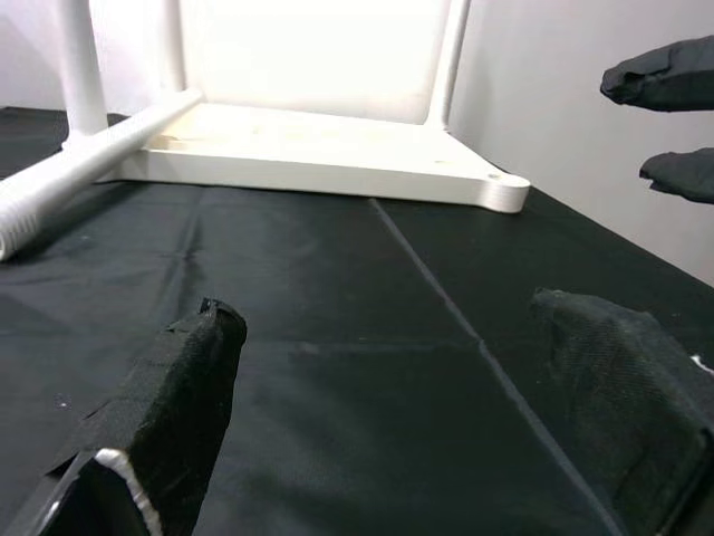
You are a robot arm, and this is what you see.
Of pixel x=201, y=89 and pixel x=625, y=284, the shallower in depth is pixel x=625, y=284.
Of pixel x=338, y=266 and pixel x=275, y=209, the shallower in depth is pixel x=338, y=266.
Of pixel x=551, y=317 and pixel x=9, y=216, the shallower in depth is pixel x=551, y=317.
